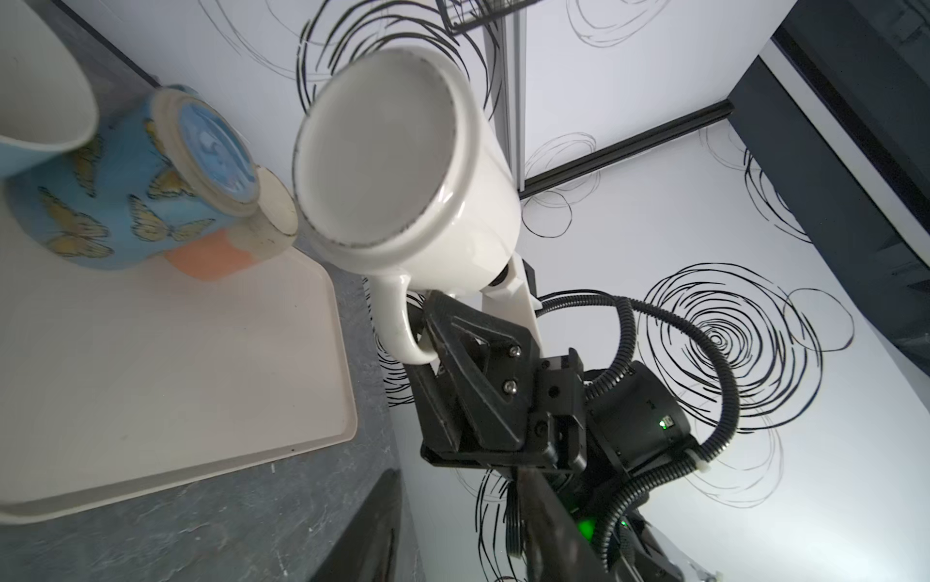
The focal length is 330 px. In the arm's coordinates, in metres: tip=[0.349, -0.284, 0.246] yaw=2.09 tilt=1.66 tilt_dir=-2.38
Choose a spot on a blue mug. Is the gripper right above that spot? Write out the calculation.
Blue mug: pixel (101, 217)
Spot straight below the gripper: left of the picture
Error right in the picture ≈ -0.149 m (as if seen from straight overhead; perspective puts the point's pixel right of the landing spot)
Error up in the picture ≈ 0.134 m
Picture right, in the arm's axes = (cos(yaw), sin(yaw)) = (cos(2.09), sin(2.09)) = (-0.496, 0.868)
Picture up, in the arm's axes = (-sin(yaw), cos(yaw)) = (-0.868, -0.496)
Move = error right × picture right + error up × picture up = -0.149 × (-0.496, 0.868) + 0.134 × (-0.868, -0.496) = (-0.042, -0.196) m
New position = tip + move = (0.349, -0.284) + (-0.042, -0.196) = (0.307, -0.480) m
Distance to move = √((-0.042)² + (-0.196)²) = 0.200 m
Lined up (within 0.02 m)? 0.200 ≥ 0.02, so no
